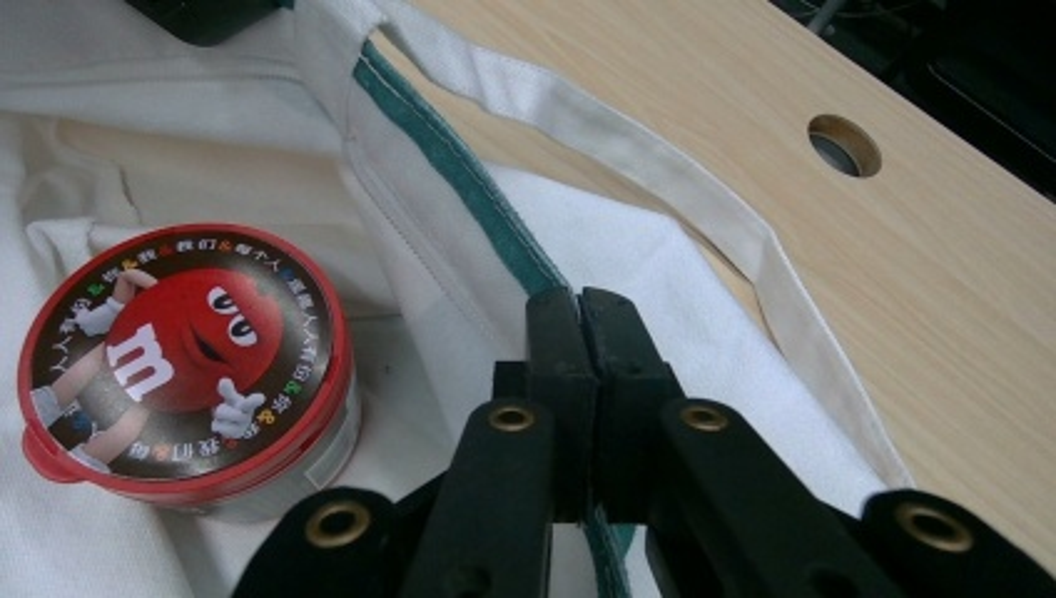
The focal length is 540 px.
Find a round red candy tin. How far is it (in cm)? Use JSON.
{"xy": [188, 402], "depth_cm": 11.3}
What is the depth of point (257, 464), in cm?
11.4
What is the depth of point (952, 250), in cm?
30.7
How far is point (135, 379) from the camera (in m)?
0.11
